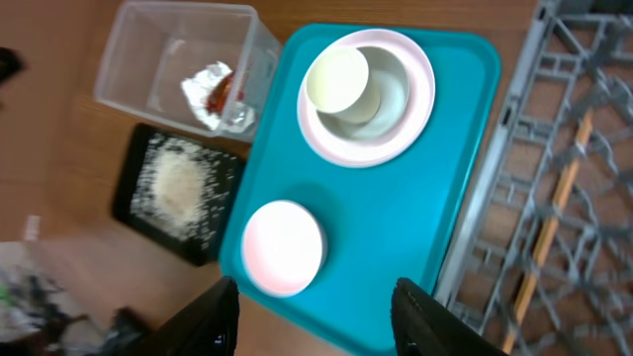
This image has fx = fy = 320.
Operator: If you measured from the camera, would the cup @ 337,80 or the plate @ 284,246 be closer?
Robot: cup
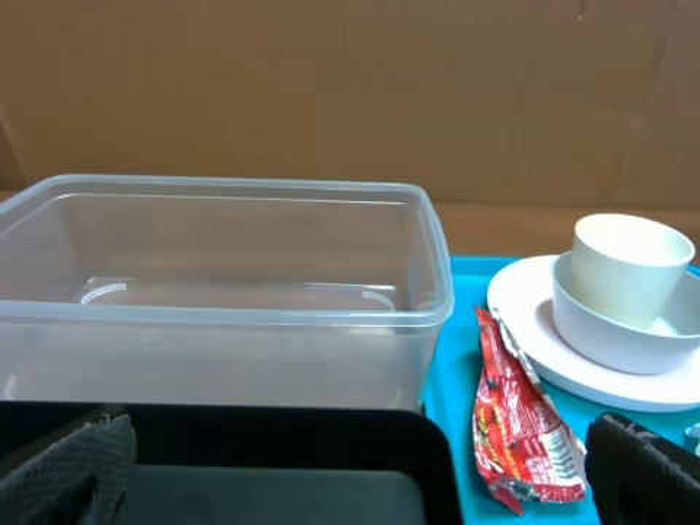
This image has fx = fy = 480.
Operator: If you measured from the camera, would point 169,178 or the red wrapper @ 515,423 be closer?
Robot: red wrapper @ 515,423
